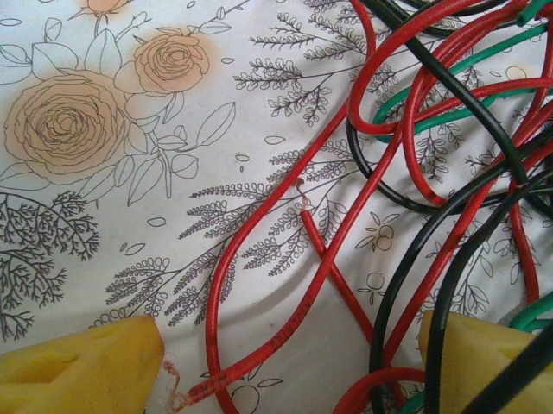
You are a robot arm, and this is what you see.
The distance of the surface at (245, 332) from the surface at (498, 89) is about 12.0 centimeters.
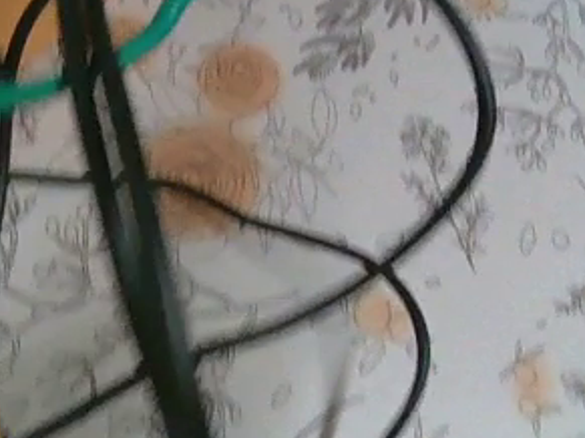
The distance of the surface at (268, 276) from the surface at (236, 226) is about 1.8 centimeters.
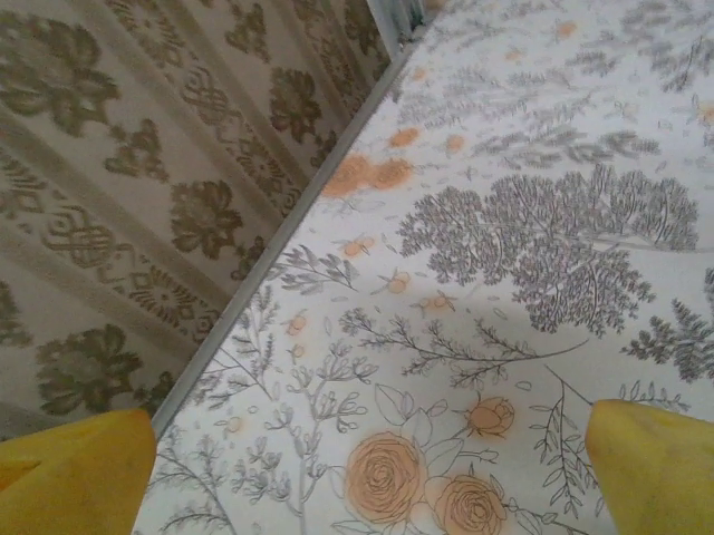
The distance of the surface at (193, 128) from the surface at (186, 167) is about 3.0 centimeters.
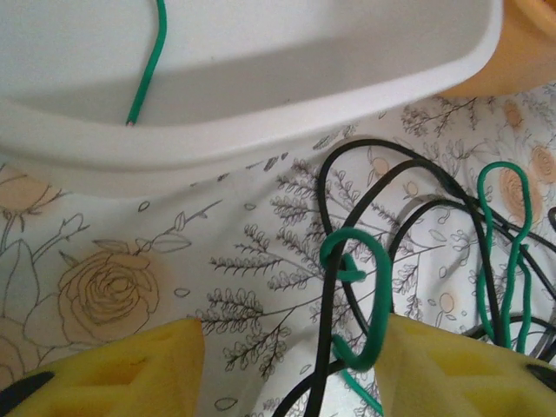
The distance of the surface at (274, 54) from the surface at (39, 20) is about 8.1 centimeters.
